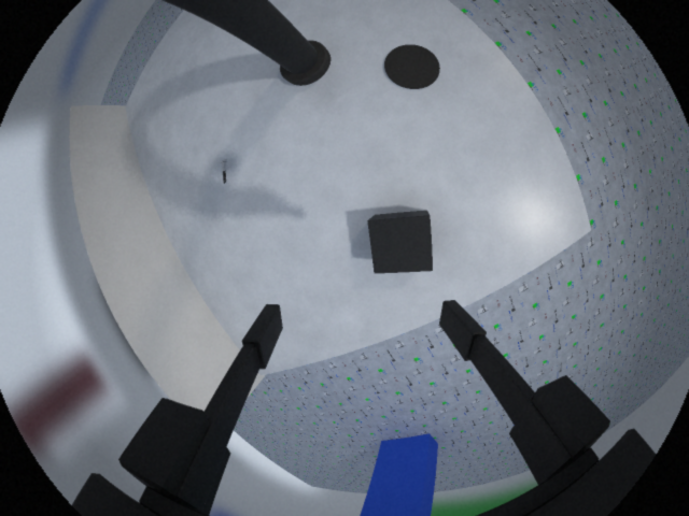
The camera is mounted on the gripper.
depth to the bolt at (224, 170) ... 40 centimeters.
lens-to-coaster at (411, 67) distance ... 25 centimeters.
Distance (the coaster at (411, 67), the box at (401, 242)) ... 27 centimeters.
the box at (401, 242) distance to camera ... 29 centimeters.
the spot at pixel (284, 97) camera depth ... 33 centimeters.
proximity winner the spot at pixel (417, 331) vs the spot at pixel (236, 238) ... The spot at pixel (236, 238).
